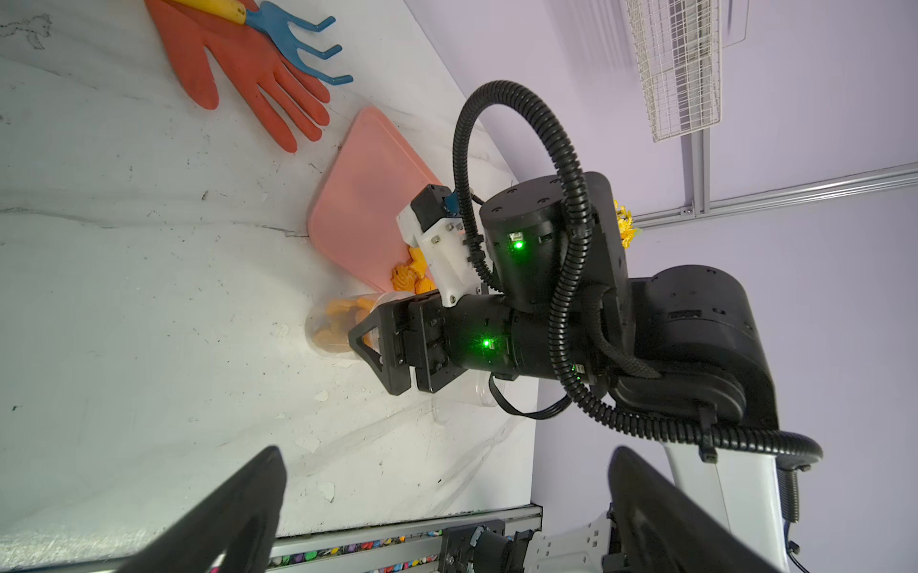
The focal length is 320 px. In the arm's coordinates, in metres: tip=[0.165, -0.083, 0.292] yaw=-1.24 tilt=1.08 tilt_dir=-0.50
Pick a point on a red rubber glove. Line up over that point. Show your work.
Red rubber glove: pixel (253, 64)
Going straight down, the gripper lands at: (170, 387)
Error right in the picture ≈ 0.026 m
Error up in the picture ≈ 0.281 m
Picture right, in the arm's axes = (cos(yaw), sin(yaw)) = (cos(-1.24), sin(-1.24)) = (0.325, -0.946)
Picture up, in the arm's axes = (-sin(yaw), cos(yaw)) = (0.946, 0.325)
Move = error right × picture right + error up × picture up = 0.026 × (0.325, -0.946) + 0.281 × (0.946, 0.325) = (0.274, 0.067) m
Goal = tip + move = (0.165, -0.083) + (0.274, 0.067) = (0.439, -0.016) m
Distance to move = √(0.274² + 0.067²) = 0.282 m
Lined up before the move (within 0.02 m)? 0.282 ≥ 0.02, so no
